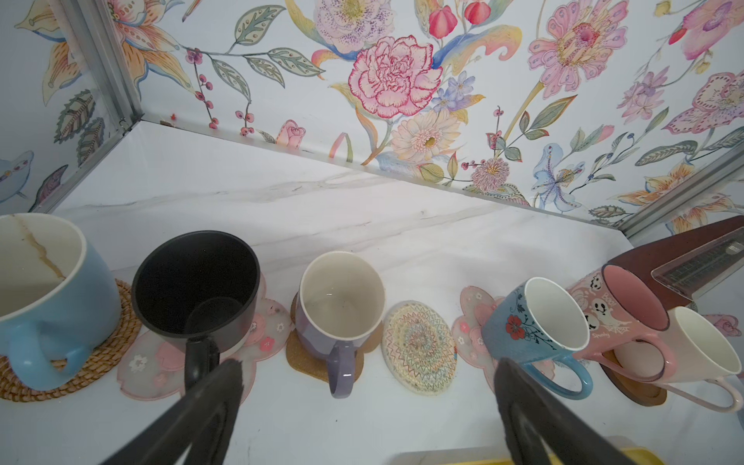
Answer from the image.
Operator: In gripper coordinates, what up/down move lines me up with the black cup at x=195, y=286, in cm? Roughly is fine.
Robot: 8 centimetres down.
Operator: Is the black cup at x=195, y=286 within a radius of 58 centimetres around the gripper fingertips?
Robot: Yep.
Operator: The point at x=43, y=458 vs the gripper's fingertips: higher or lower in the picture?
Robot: Lower.
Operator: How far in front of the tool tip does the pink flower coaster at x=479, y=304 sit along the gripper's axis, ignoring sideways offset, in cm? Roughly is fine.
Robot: Approximately 25 centimetres.
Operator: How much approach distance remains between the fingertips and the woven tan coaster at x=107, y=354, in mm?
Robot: Approximately 108 millimetres.
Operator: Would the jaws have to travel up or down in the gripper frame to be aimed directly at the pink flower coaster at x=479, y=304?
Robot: Down.
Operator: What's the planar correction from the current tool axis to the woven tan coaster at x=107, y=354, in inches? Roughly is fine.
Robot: 9 inches to the left and 5 inches down.
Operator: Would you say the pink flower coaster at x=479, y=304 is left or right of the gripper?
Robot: Right.
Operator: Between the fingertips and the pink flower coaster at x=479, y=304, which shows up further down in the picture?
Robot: The fingertips.
